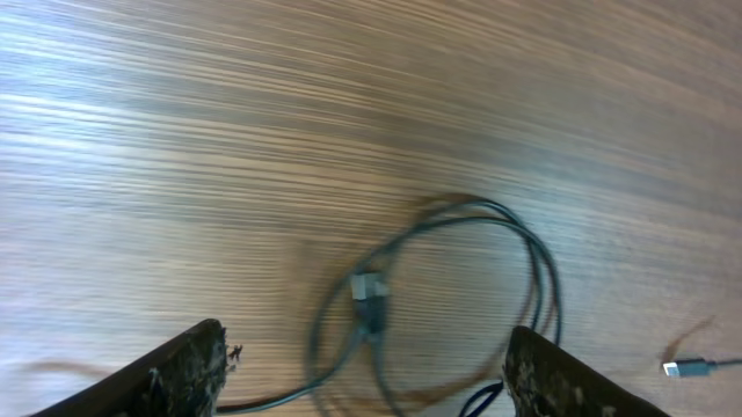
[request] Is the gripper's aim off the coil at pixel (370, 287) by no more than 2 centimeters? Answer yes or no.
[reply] No
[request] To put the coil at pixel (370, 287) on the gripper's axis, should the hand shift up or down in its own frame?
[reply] Down
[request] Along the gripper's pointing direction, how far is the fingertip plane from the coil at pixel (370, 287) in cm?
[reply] Around 7.6 centimeters
